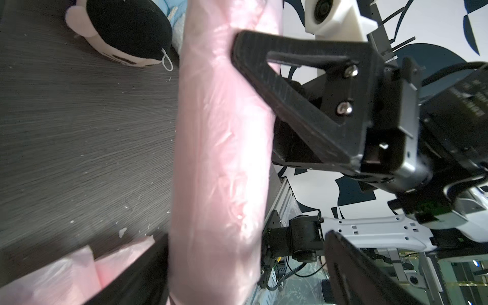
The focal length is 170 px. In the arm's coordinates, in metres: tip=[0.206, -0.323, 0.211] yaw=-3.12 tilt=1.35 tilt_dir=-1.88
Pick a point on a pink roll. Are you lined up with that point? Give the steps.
Pink roll: at (226, 119)
Spot straight below the gripper: (98, 270)
Gap right in the image: about -0.051 m (measured parallel to the ground, though from here the point appears right of the landing spot)
Gap up in the image: about 0.034 m
Image right, in the arm's axes = (cos(yaw), sin(yaw)) = (cos(-3.12), sin(-3.12)) = (-1.000, -0.022)
Image up, in the arm's axes = (-sin(yaw), cos(yaw)) = (0.022, -1.000)
Move = gap right * image right + gap up * image up = -0.051 * (-1.000, -0.022) + 0.034 * (0.022, -1.000) = (0.052, -0.033) m
New position = tip + move = (0.206, -0.323) + (0.052, -0.033) = (0.258, -0.356) m
Distance to move = sqrt(0.052^2 + (-0.033)^2) = 0.062 m
Lined up (within 0.02 m)? 0.062 >= 0.02, so no
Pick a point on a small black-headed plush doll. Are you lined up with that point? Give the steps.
Small black-headed plush doll: at (126, 28)
Spot straight below the gripper: (98, 270)
Gap right in the image: about -0.115 m (measured parallel to the ground, though from here the point appears right of the landing spot)
Gap up in the image: about 0.221 m
Image right, in the arm's axes = (cos(yaw), sin(yaw)) = (cos(-3.12), sin(-3.12)) = (-1.000, -0.022)
Image up, in the arm's axes = (-sin(yaw), cos(yaw)) = (0.022, -1.000)
Move = gap right * image right + gap up * image up = -0.115 * (-1.000, -0.022) + 0.221 * (0.022, -1.000) = (0.120, -0.218) m
New position = tip + move = (0.206, -0.323) + (0.120, -0.218) = (0.326, -0.541) m
Distance to move = sqrt(0.120^2 + (-0.218)^2) = 0.249 m
Lined up (within 0.02 m)? 0.249 >= 0.02, so no
